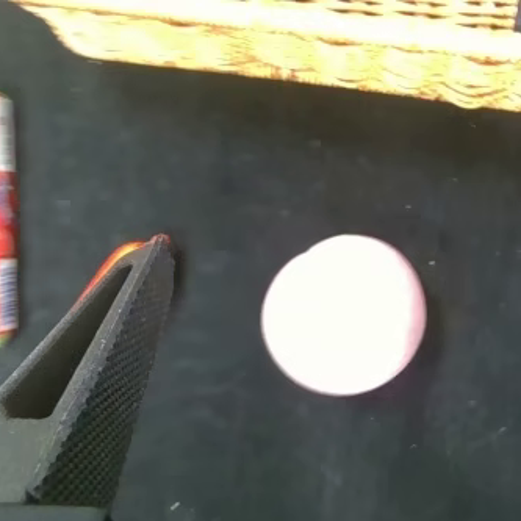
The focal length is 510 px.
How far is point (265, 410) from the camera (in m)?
0.258
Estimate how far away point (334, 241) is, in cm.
21.8
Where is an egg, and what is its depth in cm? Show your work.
Location: (344, 313)
Opposite edges: (275, 364), (414, 271)
Span in pixels = sqrt((414 - 275)^2 + (364 - 271)^2) = 167 px
Actual span: about 7.1 cm
Distance from the camera = focal length * actual span / span in pixels = 510 * 7.1 / 167 = 21.7 cm
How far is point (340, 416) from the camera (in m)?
0.251
